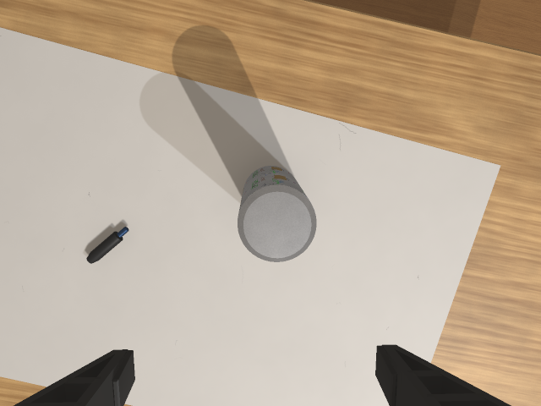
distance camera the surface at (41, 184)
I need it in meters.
0.426

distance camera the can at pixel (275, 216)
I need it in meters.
0.301

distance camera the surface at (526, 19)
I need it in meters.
1.316

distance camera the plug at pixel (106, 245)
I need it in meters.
0.427

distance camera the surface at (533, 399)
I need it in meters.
0.482

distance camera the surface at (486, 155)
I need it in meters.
0.434

